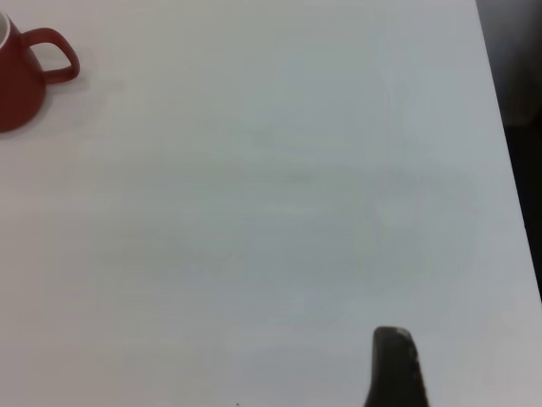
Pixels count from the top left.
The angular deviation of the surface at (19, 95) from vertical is 3 degrees.
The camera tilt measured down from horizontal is 61 degrees.
